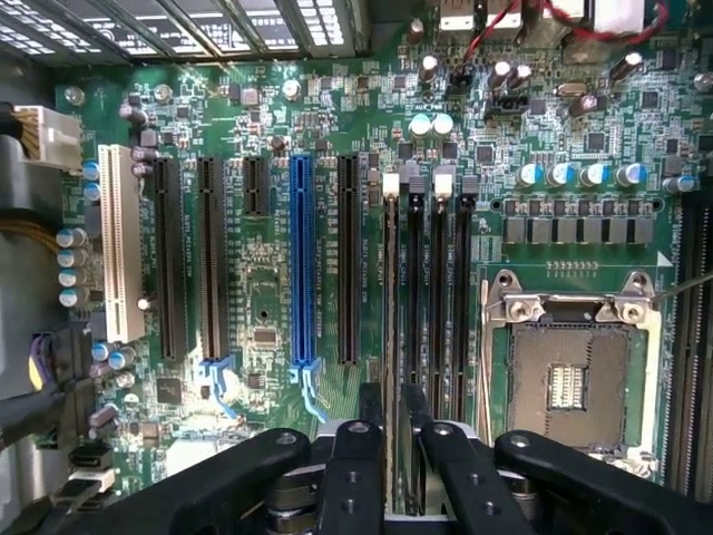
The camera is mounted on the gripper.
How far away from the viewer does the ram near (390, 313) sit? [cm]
approx. 19.2 cm
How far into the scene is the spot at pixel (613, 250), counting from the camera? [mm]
approx. 184 mm
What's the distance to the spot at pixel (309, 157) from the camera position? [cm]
approx. 18.1 cm
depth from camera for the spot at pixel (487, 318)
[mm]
approx. 189 mm
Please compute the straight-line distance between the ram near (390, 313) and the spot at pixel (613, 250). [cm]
approx. 9.8 cm
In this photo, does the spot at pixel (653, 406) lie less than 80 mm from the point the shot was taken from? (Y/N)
N
